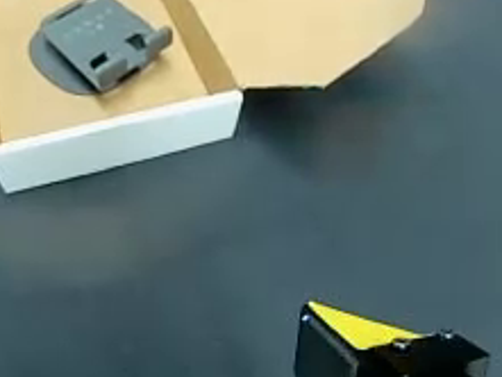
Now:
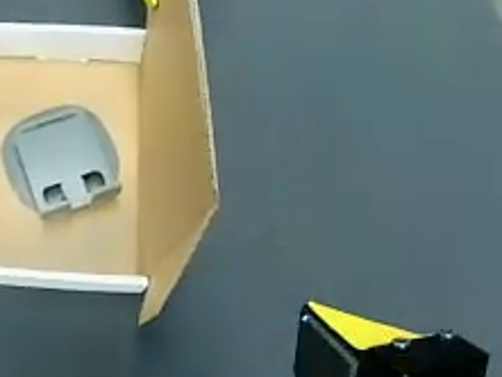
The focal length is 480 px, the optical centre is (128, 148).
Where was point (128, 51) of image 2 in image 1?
out of view
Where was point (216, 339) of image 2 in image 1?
[342, 158]
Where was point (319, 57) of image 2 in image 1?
out of view
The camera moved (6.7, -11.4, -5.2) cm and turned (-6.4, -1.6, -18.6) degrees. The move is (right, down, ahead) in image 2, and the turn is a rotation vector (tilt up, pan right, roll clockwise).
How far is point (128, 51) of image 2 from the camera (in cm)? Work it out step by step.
In image 1: out of view, so can't triangulate
Depth ≈ 39.3 cm
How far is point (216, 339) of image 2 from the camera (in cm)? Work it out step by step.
In image 1: (342, 158)
Lens distortion: too large to triangulate
Depth ≈ 30.9 cm
